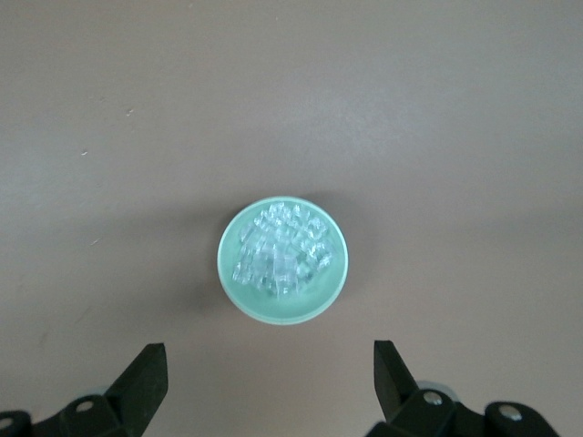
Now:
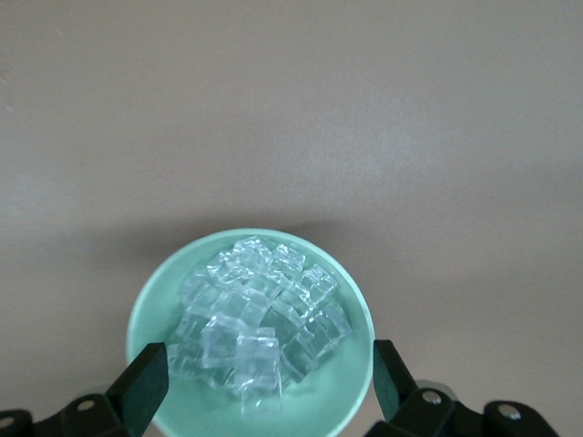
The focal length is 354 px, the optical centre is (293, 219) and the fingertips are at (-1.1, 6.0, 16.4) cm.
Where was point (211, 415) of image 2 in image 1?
[259, 303]
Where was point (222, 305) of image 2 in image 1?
[264, 241]
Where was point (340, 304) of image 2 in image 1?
[329, 239]
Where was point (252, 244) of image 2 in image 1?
[280, 206]
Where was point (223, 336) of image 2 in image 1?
[264, 258]
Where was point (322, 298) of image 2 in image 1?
[319, 236]
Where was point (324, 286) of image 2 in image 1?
[321, 229]
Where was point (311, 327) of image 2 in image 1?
[313, 253]
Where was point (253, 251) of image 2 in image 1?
[281, 210]
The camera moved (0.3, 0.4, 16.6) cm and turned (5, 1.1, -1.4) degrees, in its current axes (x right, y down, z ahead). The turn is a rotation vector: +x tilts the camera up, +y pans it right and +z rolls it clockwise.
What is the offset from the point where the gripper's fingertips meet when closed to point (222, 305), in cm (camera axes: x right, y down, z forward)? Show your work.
Match in image 1: (264, 241)
Lens distortion: small
With the camera's turn undone = (264, 241) rotated by (-5, -1.1, 1.4) degrees = (256, 272)
Parallax in x = 256 - 222 = 34 px
Pixels from centre = 256 - 293 = -37 px
Depth = (focal length · move right - pixels from centre · move ahead) / parallax = (354 · 0.3 - (-37) · 16.6) / 34 = (106.2 - (-614.2)) / 34 = 720.4 / 34 = 21.2 cm
Right of the camera = (x - centre x) · depth / focal length = (222 - 293) · 21.2 / 354 = -4.3 cm
Down from the camera = (y - centre y) · depth / focal length = (305 - 219) · 21.2 / 354 = 5.2 cm
From the fingertips = (right, down, depth) - fingertips = (-4.3, 5.2, 21.2) - (-1.1, 6.0, 16.4) = (-3.2, -0.8, 4.8) cm
Is that point where the fingertips would close? no
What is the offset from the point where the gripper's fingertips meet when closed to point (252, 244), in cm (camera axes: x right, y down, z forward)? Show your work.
Match in image 1: (280, 206)
Lens distortion: small
With the camera's turn undone = (280, 206) rotated by (-5, -1.1, 1.4) degrees = (273, 237)
Parallax in x = 273 - 252 = 21 px
Pixels from centre = 273 - 293 = -20 px
Depth = (focal length · move right - pixels from centre · move ahead) / parallax = (354 · 0.3 - (-20) · 16.6) / 21 = (106.2 - (-332)) / 21 = 438.2 / 21 = 20.9 cm
Right of the camera = (x - centre x) · depth / focal length = (252 - 293) · 20.9 / 354 = -2.4 cm
Down from the camera = (y - centre y) · depth / focal length = (244 - 219) · 20.9 / 354 = 1.5 cm
From the fingertips = (right, down, depth) - fingertips = (-2.4, 1.5, 20.9) - (-1.1, 6.0, 16.4) = (-1.3, -4.5, 4.5) cm
Is that point where the fingertips would close? no
